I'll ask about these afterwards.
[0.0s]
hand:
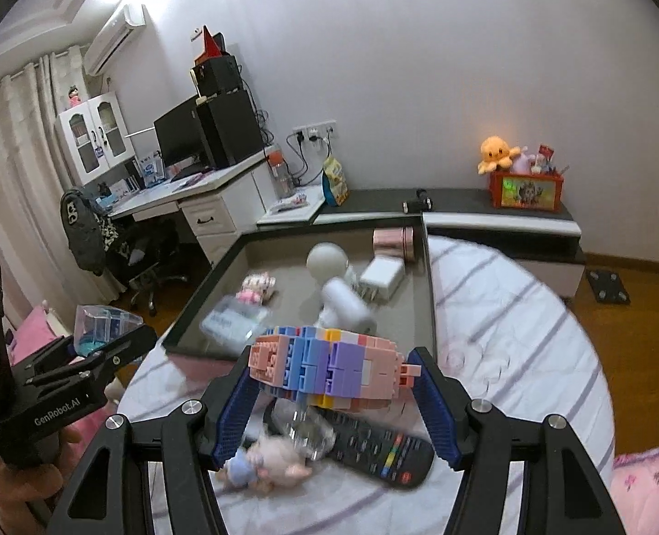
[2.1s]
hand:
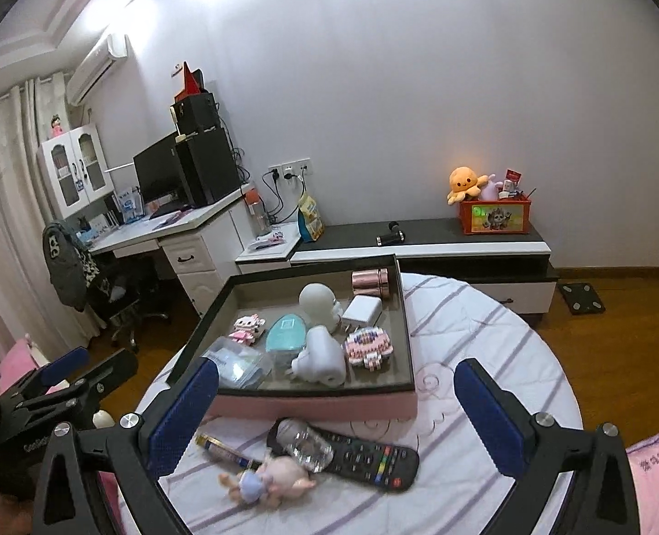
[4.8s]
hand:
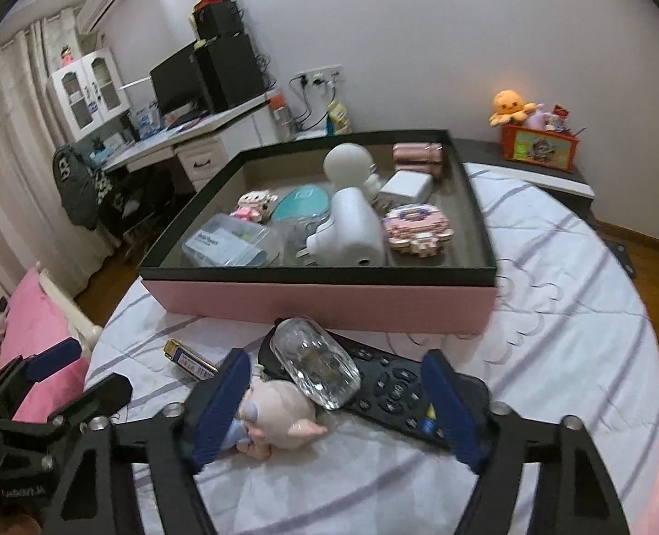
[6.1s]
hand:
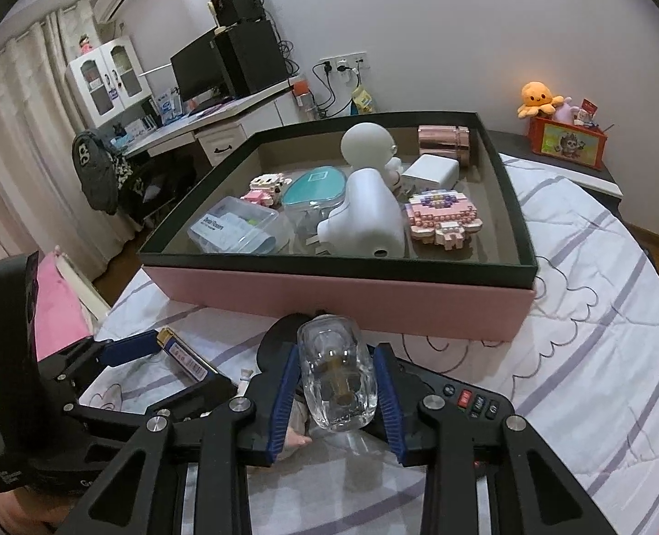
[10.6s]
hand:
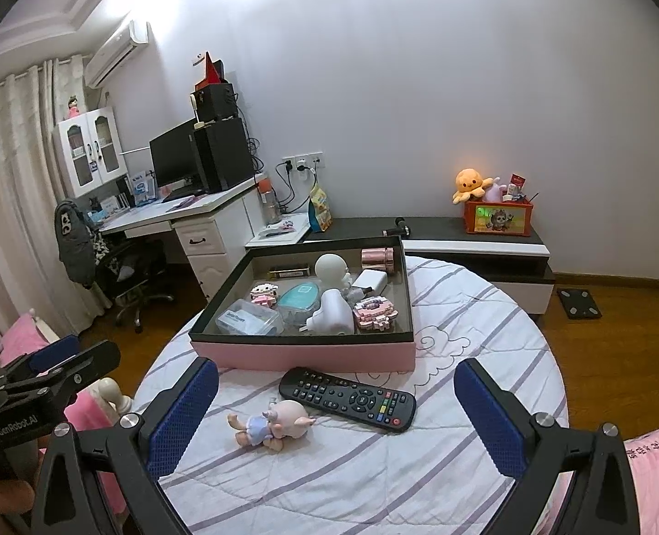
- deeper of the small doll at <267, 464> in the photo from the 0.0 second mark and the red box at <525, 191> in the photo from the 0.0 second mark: The red box.
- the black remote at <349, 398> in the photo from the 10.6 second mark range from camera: 263 millimeters.
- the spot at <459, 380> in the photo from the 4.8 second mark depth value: 80 millimeters.
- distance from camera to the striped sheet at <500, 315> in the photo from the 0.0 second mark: 253 millimeters.
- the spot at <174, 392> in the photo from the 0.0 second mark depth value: 269 millimeters.
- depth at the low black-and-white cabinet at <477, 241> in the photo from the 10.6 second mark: 1109 millimeters.
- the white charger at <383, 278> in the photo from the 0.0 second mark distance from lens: 312 millimeters.
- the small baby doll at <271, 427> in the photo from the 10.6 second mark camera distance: 233 millimeters.
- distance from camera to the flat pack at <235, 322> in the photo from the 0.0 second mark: 297 millimeters.
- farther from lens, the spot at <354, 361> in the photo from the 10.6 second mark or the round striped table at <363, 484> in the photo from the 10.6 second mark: The spot at <354, 361> in the photo from the 10.6 second mark.
